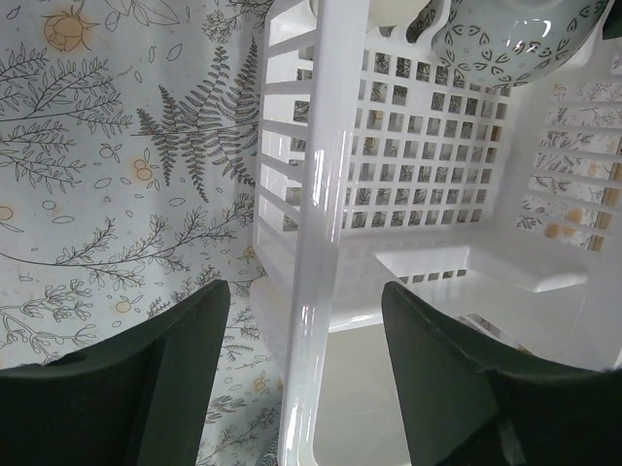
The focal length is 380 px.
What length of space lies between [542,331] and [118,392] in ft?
1.257

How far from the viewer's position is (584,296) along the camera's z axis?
334mm

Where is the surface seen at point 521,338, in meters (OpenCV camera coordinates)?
(0.193, 0.092, 0.346)

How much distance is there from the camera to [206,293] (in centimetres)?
12.4

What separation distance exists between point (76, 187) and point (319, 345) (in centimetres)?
17.7

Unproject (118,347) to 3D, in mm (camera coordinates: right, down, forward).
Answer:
(-43, 24, 82)

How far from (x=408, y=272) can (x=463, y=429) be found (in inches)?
9.94

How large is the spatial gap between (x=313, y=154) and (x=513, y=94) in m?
0.309

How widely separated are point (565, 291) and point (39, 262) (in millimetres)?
418

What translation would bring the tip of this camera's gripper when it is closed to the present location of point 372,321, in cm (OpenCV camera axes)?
(3.8, 2.9, 7.0)

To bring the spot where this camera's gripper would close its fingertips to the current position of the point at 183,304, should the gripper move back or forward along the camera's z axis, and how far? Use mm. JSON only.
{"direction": "back", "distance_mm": 38}

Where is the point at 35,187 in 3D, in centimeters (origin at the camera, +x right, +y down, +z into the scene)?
(-16.0, -3.0, 21.5)

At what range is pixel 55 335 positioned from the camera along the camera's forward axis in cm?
24.5

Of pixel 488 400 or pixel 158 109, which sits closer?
pixel 488 400

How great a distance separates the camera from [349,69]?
121 millimetres

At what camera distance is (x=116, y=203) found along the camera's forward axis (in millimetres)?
237

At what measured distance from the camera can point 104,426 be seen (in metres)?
0.061

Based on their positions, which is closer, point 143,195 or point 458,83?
point 143,195

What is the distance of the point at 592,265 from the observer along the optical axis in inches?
12.73

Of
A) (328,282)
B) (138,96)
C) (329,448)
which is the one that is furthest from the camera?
(138,96)

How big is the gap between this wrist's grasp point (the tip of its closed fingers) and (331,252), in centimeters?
1.9

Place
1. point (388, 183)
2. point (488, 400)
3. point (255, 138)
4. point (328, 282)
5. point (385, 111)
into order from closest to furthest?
point (488, 400) < point (328, 282) < point (255, 138) < point (385, 111) < point (388, 183)

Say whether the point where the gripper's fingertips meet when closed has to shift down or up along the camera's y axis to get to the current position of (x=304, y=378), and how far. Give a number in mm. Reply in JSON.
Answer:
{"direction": "down", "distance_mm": 39}

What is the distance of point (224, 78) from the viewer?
0.242 metres

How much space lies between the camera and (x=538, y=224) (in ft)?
1.458

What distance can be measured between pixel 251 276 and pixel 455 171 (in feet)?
0.681
